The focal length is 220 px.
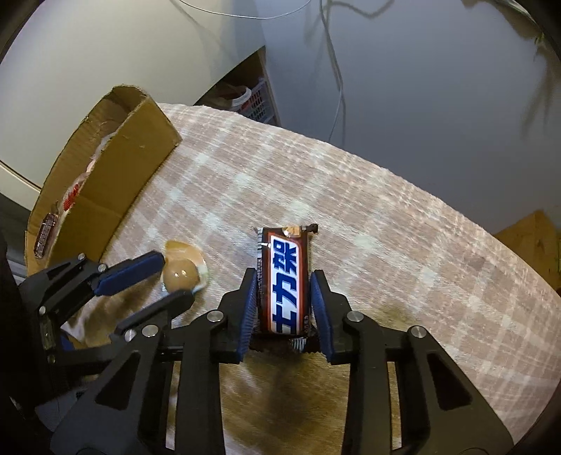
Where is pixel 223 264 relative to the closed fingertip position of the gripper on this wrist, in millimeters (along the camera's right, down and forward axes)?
(-40, -7, 12)

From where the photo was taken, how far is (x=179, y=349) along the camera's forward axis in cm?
6.3

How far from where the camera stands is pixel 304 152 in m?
0.160

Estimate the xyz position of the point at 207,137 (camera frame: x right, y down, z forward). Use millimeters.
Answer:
(-70, -79, 183)

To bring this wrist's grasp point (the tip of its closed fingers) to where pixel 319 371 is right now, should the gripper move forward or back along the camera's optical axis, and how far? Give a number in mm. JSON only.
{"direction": "back", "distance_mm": 21}

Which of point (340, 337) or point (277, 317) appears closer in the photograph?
point (340, 337)

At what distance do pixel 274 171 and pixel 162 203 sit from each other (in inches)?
3.99

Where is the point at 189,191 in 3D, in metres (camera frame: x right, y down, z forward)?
(-0.076, -0.025, 0.166)

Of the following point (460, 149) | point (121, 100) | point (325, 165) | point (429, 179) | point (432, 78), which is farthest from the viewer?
point (429, 179)

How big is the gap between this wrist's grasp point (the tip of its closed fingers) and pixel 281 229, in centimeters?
3.5

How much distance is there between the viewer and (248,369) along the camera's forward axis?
0.115 m

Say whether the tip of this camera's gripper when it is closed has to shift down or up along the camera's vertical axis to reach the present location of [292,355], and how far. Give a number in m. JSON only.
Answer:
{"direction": "down", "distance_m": 0.046}

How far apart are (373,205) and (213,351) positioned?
0.126 metres

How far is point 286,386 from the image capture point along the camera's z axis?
0.107 metres

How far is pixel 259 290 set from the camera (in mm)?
110

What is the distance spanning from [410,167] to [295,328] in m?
0.671

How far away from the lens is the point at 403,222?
12.8 centimetres

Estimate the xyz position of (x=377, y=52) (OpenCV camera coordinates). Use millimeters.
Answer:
(214, -379, 336)

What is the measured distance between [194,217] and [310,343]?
0.121 metres

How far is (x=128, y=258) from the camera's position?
159 mm

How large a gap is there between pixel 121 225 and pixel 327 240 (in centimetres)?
19.2

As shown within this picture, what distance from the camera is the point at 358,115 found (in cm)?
55.0

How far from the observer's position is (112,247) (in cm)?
16.6

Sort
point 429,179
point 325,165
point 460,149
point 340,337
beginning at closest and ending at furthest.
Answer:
point 340,337
point 325,165
point 460,149
point 429,179

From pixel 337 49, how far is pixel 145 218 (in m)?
0.536

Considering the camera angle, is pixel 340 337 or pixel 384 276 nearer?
pixel 340 337
